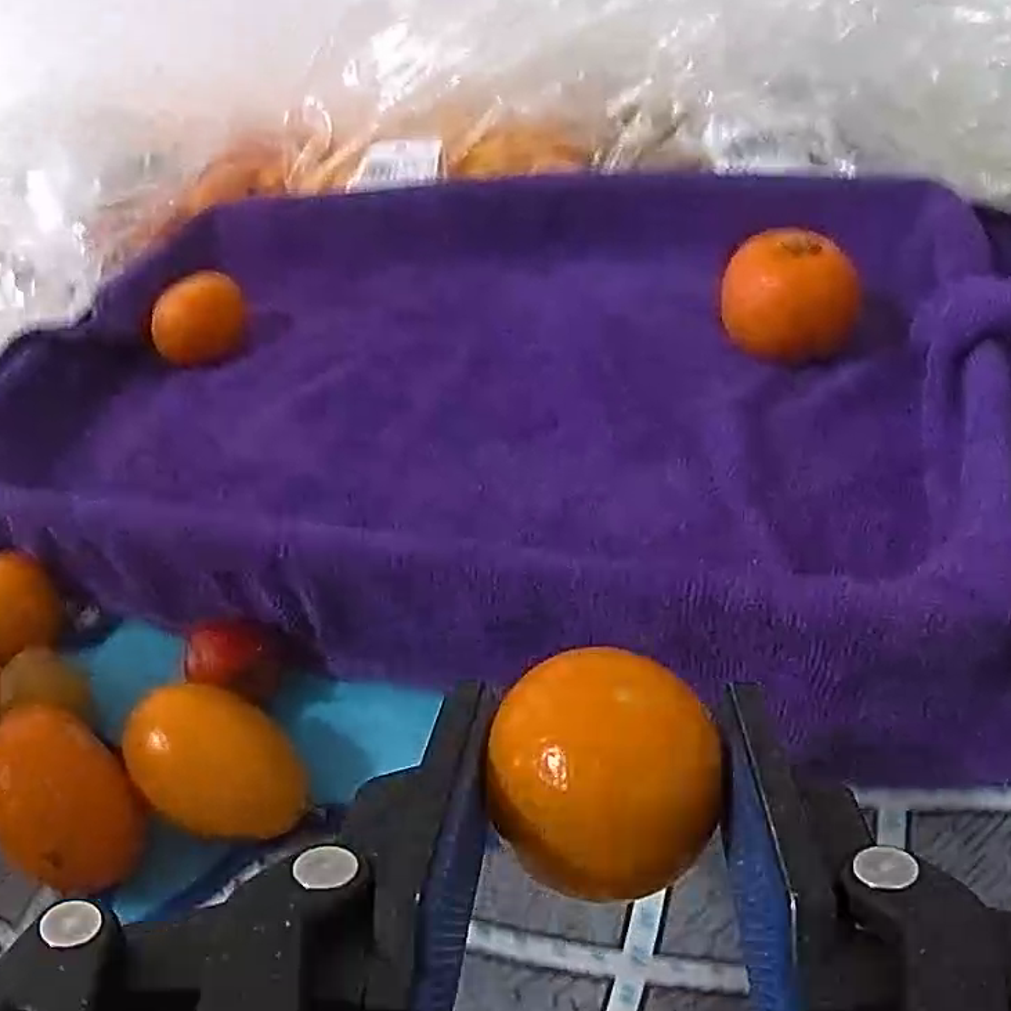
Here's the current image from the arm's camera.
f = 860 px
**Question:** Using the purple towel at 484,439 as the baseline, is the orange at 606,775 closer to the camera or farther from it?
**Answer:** Closer.

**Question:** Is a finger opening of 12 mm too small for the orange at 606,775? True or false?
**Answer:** True.

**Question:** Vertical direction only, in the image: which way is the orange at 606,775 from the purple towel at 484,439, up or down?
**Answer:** Down.

